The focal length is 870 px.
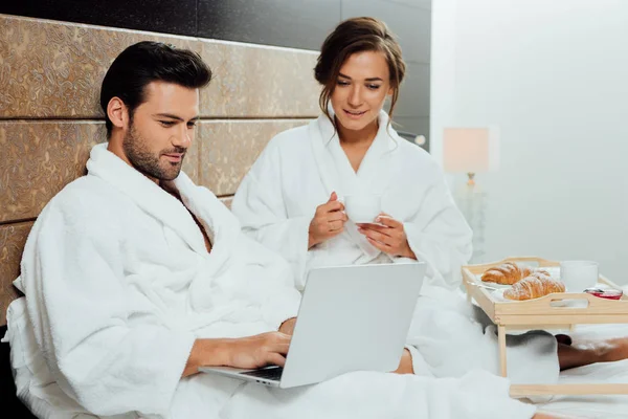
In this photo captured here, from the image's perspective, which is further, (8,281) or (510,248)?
(510,248)

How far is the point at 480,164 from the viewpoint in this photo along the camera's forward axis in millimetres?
4820

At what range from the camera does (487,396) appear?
1.95 meters

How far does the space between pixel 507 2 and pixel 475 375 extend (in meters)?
3.70

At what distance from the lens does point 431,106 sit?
5.02 m

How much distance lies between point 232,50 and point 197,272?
1.06 metres

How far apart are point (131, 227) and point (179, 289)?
21 cm

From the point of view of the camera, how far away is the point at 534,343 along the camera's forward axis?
8.02 ft

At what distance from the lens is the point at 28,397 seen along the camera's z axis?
6.76 feet

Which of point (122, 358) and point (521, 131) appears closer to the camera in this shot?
point (122, 358)

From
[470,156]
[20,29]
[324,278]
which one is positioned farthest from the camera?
[470,156]

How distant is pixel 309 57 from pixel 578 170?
7.43 ft

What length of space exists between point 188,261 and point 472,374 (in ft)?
2.45

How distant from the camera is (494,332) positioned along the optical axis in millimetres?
2477

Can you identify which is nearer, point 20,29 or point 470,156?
point 20,29

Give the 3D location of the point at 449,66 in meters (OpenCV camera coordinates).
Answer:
(0.83, -0.87, 5.32)

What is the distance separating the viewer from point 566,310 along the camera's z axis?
223 cm

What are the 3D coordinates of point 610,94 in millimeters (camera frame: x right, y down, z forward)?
(1690, -653, 4965)

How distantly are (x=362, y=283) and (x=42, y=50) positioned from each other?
38.8 inches

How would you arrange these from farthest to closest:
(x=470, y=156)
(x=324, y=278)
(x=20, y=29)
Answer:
(x=470, y=156) → (x=20, y=29) → (x=324, y=278)

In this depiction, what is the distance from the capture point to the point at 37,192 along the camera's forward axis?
2154mm

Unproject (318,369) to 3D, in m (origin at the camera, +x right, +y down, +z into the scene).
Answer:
(0.01, 0.34, 1.87)

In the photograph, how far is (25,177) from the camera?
2113mm
